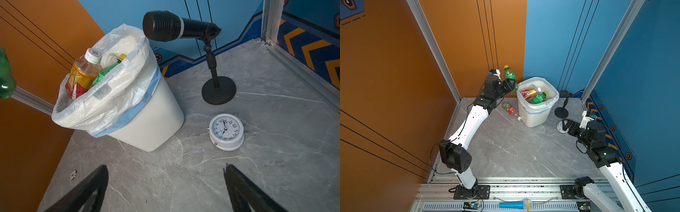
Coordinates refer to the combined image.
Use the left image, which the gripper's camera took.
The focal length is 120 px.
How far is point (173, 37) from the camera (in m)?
0.218
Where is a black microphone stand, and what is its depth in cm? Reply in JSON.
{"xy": [219, 91], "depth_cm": 41.1}
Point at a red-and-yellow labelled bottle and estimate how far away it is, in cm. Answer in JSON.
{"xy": [81, 79], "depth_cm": 26.7}
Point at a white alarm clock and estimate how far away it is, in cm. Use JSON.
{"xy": [226, 132], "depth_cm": 31.3}
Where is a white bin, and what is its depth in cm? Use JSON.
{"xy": [150, 124], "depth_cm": 31.6}
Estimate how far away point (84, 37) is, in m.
0.483
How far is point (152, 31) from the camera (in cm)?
19.1
